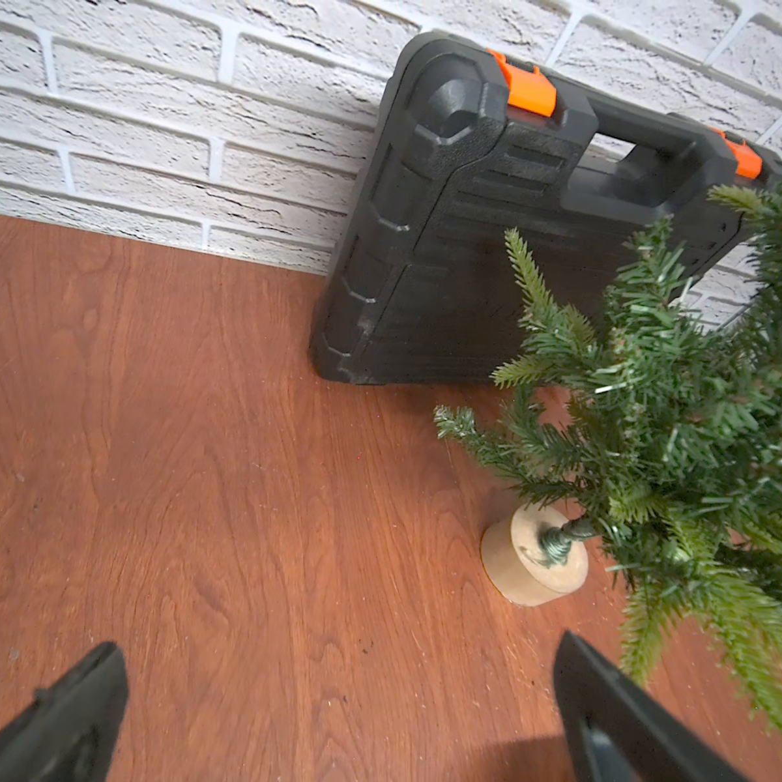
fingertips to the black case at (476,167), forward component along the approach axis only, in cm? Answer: 25.1 cm
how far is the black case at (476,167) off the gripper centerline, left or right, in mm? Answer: right by 85 mm
